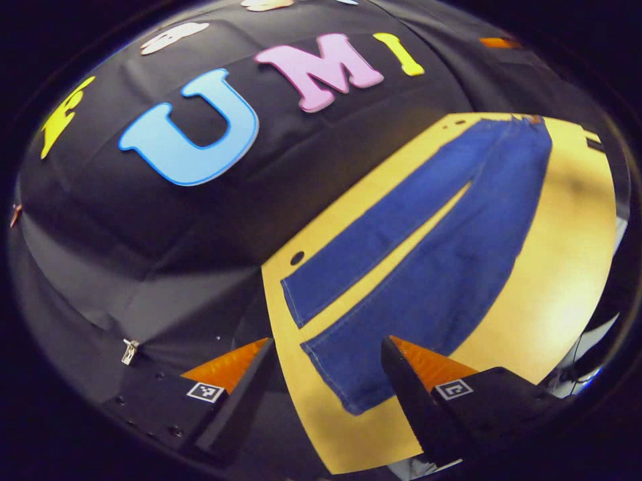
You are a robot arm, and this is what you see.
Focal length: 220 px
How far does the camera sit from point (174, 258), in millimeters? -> about 582 mm
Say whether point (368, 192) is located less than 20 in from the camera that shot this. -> no
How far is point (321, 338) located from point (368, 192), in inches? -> about 21.3 in
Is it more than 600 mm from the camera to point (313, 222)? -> yes
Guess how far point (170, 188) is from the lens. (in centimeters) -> about 47.6 cm
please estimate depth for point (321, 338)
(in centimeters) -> about 34.9 cm
